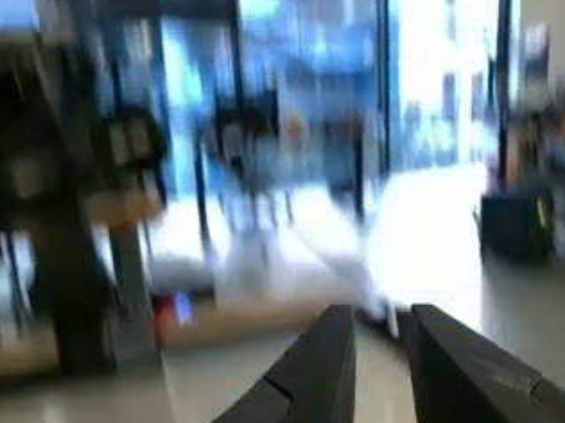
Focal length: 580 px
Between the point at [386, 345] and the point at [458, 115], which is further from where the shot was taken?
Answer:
the point at [458, 115]
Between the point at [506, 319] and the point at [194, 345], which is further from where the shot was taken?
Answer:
the point at [506, 319]
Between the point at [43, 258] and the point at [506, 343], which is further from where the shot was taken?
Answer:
the point at [506, 343]
